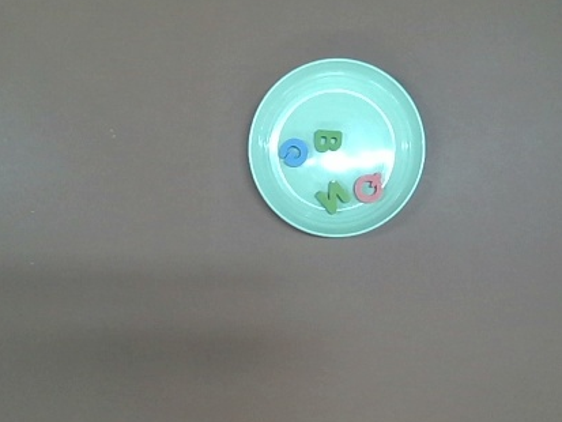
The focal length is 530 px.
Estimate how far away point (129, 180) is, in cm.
62.2
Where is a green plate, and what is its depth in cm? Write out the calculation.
Pixel: (297, 193)
Edges: (337, 59), (337, 237)
Apparent size = 237 - 59 = 178 px
Real size ~ 20.0 cm
Depth = focal length * real size / apparent size = 530 * 20.0 / 178 = 59.6 cm
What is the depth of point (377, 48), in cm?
60.2
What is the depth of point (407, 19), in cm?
59.8
